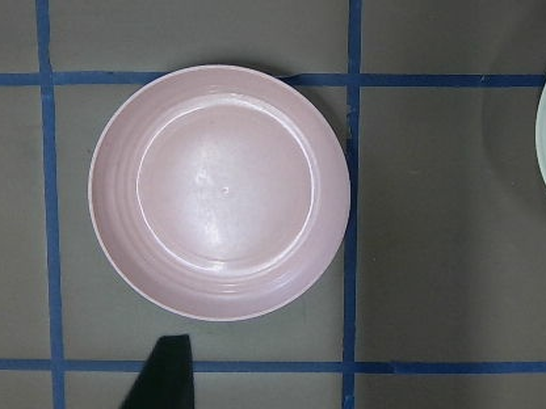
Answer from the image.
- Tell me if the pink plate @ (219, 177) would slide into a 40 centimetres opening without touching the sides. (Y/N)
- Y
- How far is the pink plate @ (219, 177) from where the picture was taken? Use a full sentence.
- Seen from the camera, the pink plate @ (219, 177) lies at a depth of 49.4 centimetres.
